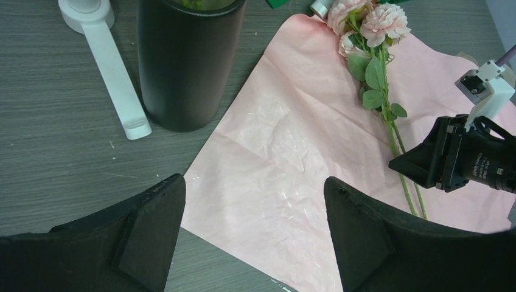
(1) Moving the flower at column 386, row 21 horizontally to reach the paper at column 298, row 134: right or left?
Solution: Left
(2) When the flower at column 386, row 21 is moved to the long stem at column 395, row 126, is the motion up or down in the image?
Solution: Down
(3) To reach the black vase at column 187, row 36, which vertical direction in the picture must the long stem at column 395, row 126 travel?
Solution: Up
